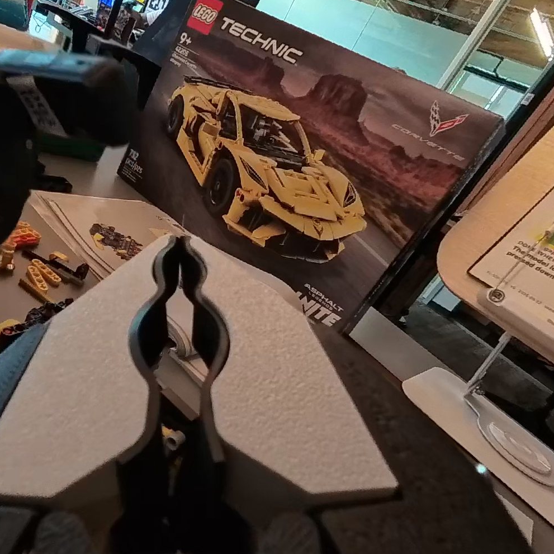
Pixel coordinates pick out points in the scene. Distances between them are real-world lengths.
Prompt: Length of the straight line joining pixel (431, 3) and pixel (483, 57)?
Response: 75.6cm.

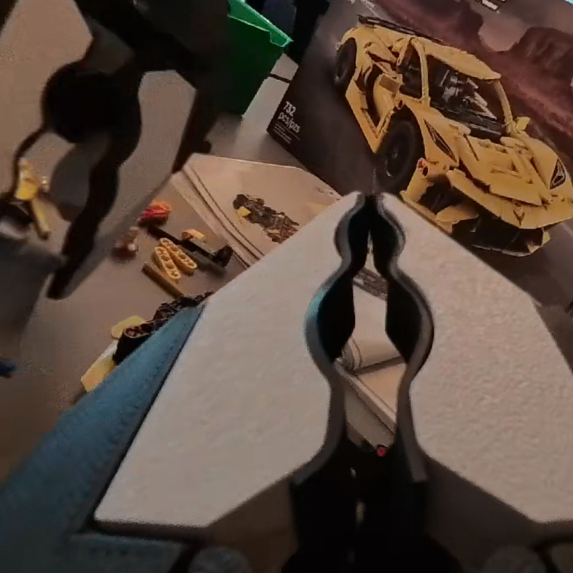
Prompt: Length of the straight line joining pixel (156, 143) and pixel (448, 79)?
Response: 36.6cm.

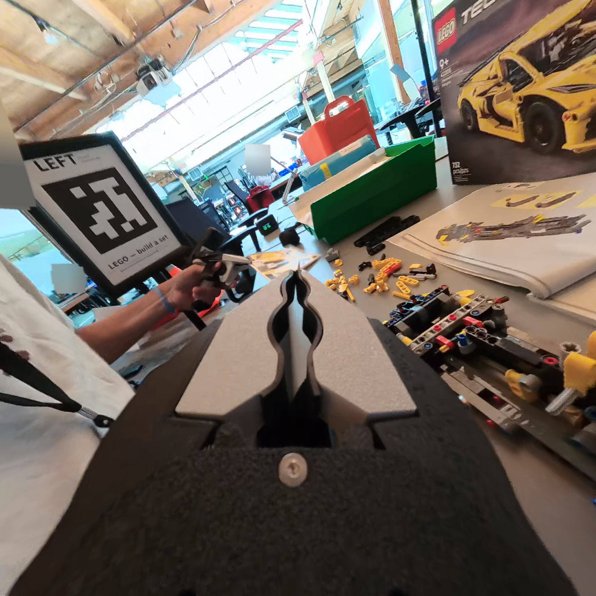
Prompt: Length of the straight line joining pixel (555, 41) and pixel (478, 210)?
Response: 18.5cm.

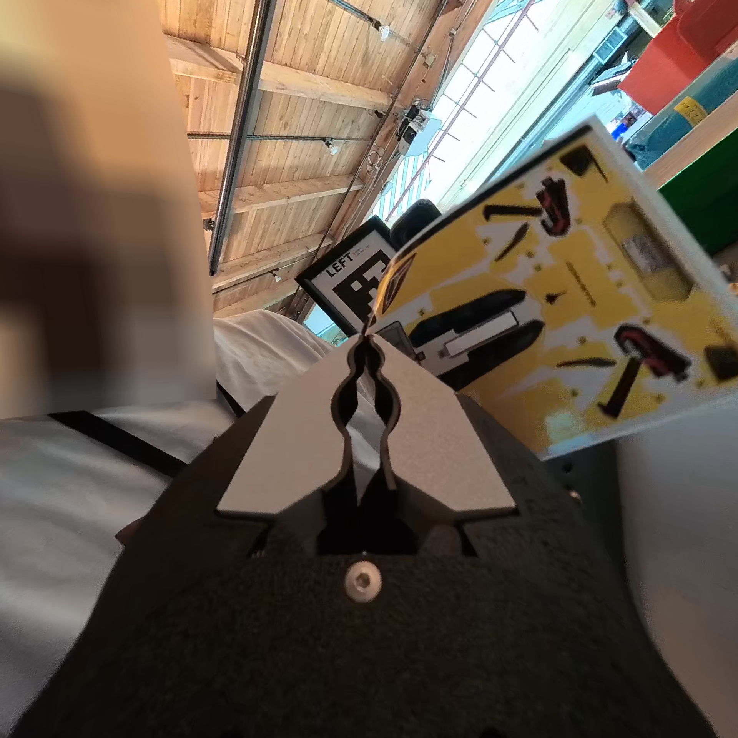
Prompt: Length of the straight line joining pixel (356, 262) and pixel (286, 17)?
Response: 342.8cm.

